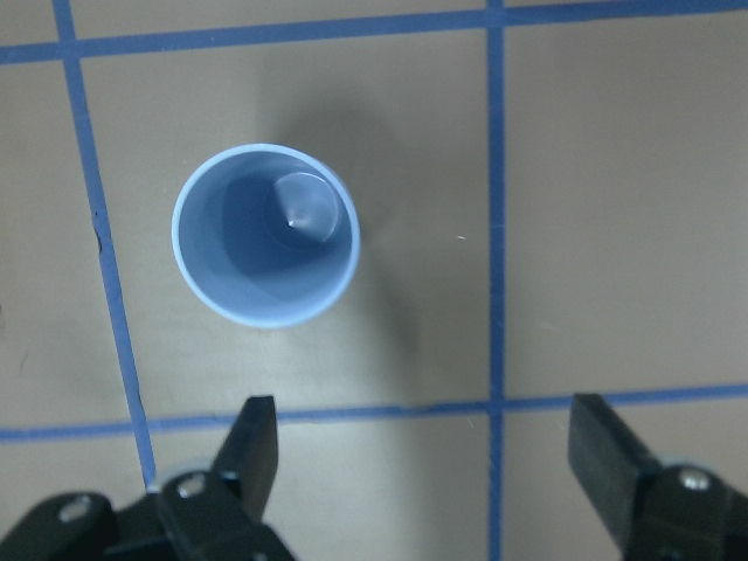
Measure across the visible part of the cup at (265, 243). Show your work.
Physical span ≈ 7.8 cm
Edge pixels: (265, 144), (265, 327)
Apparent span = 327 − 144 = 183 px
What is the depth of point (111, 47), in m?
0.306
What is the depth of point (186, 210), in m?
0.229
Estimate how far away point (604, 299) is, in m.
0.344
